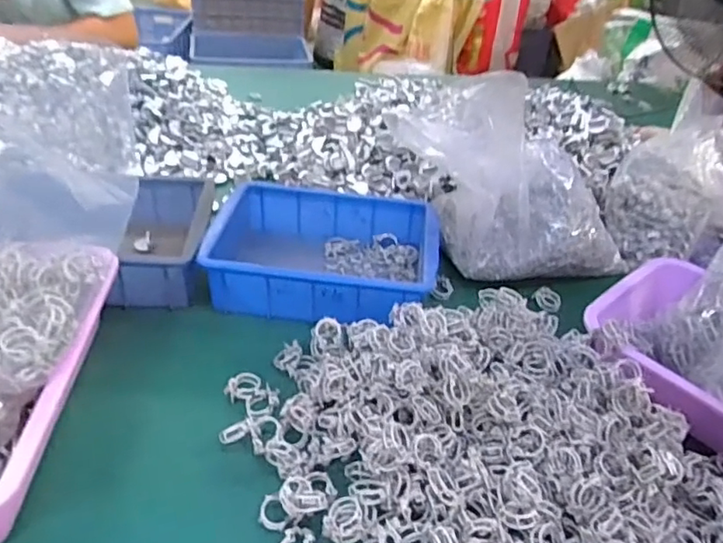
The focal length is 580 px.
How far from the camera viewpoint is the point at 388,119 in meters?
0.877

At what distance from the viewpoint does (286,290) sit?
1.986ft

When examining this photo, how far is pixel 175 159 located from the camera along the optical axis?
844mm

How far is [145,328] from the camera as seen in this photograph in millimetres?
630

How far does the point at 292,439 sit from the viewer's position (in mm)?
502

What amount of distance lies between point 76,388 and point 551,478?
1.385 feet

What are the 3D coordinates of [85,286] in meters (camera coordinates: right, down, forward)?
(-0.225, 0.012, 0.483)

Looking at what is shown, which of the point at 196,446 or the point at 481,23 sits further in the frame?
the point at 481,23

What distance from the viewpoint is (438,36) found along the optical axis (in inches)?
85.93

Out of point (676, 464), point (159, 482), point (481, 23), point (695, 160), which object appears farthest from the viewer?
point (481, 23)

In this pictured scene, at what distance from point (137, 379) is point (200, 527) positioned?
168mm

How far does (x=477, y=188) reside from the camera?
65.4cm

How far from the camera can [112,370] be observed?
56.6 centimetres

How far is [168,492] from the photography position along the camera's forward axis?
0.471 meters

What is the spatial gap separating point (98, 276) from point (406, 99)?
61.8 cm

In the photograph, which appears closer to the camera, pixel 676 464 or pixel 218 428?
pixel 676 464

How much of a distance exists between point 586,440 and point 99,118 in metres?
0.758

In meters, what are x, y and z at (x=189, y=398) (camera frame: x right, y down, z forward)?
(-0.158, 0.117, 0.541)

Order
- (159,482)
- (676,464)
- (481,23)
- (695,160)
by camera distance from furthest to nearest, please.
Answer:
(481,23)
(695,160)
(159,482)
(676,464)

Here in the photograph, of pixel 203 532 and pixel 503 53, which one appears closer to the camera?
pixel 203 532

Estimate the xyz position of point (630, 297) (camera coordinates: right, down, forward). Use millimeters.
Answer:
(279, 27, 597)

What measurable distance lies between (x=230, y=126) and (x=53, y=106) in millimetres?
254

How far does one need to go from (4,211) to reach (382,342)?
20.28 inches
